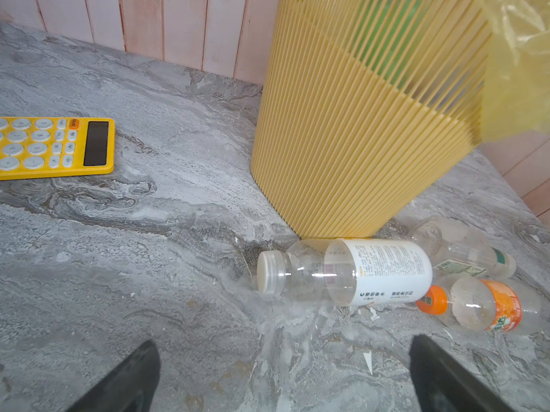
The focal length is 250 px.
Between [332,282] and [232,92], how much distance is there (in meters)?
0.376

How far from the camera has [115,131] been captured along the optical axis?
1.118 feet

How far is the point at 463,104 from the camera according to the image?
155 mm

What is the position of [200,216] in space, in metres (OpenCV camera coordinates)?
(-0.085, 0.012, 0.300)

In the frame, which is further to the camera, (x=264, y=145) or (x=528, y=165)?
(x=528, y=165)

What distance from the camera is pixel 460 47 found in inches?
5.32

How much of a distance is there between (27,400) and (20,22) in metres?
0.543

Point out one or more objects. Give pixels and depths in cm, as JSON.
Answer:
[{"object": "yellow calculator", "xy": [27, 149], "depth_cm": 27.4}, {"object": "yellow lattice bin", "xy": [361, 149], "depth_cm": 20.4}]

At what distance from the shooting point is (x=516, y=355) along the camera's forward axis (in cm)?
30.8

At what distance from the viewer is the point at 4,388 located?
0.180 metres

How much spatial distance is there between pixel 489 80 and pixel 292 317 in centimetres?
23.5

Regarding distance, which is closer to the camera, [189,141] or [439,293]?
[439,293]

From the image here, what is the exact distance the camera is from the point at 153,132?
1.176 feet

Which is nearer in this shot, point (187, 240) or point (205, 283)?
point (205, 283)

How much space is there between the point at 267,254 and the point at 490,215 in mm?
493

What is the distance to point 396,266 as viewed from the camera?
0.250 meters

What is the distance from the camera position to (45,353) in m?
0.196

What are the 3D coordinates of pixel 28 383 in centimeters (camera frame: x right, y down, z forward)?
(-17.0, 11.5, 18.4)
